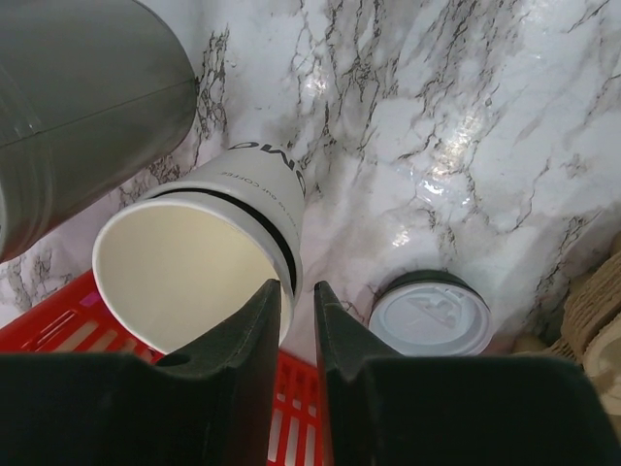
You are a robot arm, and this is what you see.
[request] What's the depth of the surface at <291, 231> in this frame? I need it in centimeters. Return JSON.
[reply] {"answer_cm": 17.5}
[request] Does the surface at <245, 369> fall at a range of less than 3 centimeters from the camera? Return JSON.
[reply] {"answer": false}
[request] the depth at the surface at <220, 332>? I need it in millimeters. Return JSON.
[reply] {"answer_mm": 90}
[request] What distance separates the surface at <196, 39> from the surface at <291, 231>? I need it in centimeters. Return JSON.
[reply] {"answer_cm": 14.5}
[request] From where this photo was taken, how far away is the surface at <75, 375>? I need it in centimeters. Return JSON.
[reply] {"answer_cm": 3.3}
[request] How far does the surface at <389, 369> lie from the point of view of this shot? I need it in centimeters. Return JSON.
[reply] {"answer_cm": 3.3}
